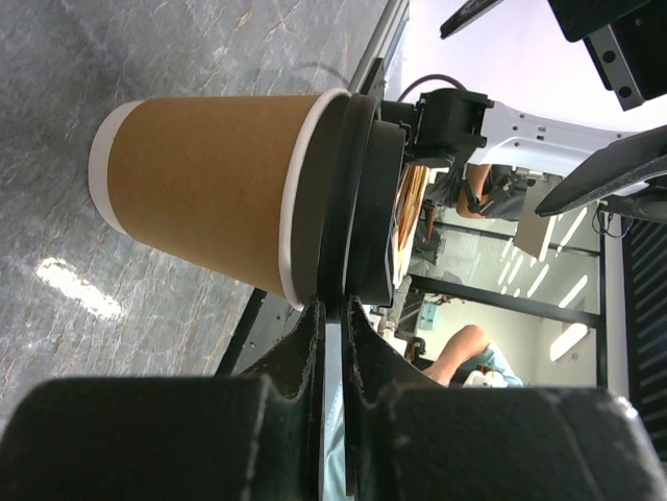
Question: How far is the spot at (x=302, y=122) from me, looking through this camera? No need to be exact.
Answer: 0.13 m

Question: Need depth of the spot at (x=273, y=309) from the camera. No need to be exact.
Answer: 0.38 m

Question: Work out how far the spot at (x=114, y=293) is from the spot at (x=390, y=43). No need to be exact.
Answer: 0.57 m

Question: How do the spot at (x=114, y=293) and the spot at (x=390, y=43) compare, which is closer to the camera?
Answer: the spot at (x=114, y=293)

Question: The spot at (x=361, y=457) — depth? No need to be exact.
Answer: 0.06 m

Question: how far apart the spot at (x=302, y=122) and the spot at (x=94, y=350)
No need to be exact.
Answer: 0.14 m

